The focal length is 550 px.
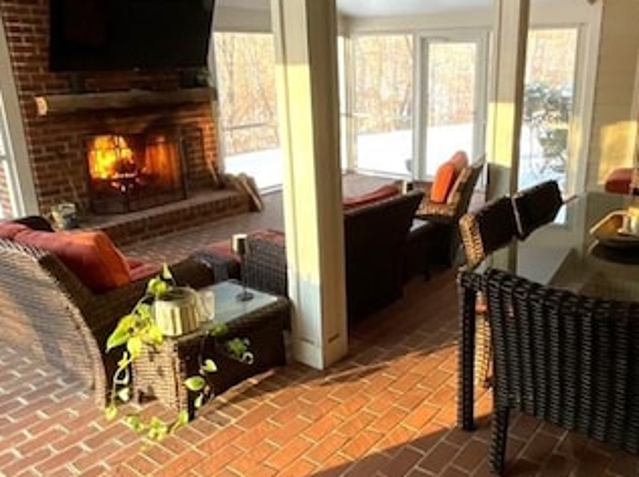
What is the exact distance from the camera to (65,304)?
2.54 metres

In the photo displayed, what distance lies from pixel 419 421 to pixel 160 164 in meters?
4.38

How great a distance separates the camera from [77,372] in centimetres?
290

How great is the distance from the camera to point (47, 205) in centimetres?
531

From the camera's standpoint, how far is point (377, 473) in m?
2.25

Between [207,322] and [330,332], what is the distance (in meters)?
0.69

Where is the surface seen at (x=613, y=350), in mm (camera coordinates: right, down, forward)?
(912, 346, 1600)

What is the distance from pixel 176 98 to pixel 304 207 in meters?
3.50

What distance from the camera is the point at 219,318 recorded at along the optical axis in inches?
111

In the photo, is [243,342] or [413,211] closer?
[243,342]

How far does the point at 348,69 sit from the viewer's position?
812 cm

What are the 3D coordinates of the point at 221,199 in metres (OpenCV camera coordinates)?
(-1.02, -0.43, 6.18)

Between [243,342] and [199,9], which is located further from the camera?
[199,9]

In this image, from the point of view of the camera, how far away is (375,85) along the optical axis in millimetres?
7967

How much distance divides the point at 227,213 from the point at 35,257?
12.7ft

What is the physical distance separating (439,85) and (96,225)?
15.2 ft

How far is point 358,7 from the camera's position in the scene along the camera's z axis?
24.2 ft

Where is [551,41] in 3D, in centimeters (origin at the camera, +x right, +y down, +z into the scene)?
(277, -234, 620)

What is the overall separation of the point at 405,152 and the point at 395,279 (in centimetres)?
461

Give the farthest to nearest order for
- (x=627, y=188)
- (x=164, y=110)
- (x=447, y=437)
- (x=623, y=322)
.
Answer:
(x=164, y=110) > (x=627, y=188) > (x=447, y=437) > (x=623, y=322)

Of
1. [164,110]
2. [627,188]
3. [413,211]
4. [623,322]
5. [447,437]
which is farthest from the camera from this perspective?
[164,110]

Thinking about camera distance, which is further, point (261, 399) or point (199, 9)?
point (199, 9)

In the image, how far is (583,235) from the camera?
2.56 metres
